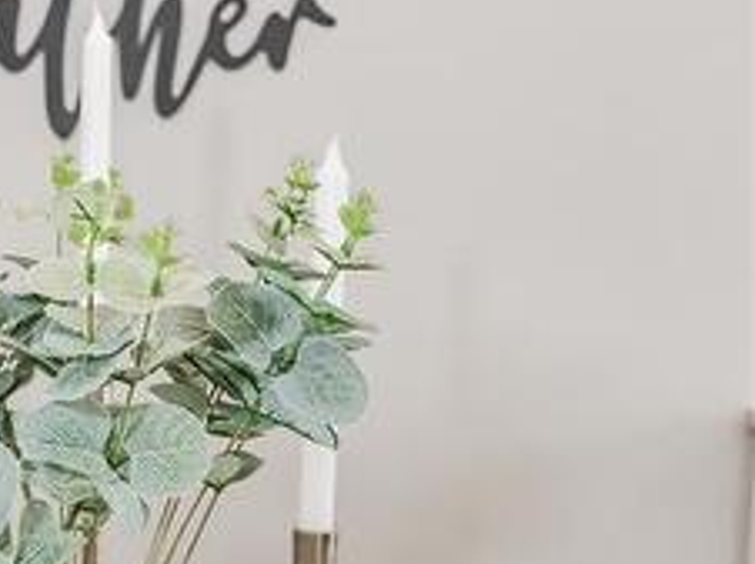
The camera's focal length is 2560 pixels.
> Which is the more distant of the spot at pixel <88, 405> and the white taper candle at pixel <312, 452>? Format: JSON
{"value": "white taper candle at pixel <312, 452>"}
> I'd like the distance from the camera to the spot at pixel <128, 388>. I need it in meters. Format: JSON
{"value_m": 1.398}
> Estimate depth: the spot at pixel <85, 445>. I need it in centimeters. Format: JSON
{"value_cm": 135.3}
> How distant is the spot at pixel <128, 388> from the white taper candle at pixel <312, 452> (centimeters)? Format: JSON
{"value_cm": 30.4}
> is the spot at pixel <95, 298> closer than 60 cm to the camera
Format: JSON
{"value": false}
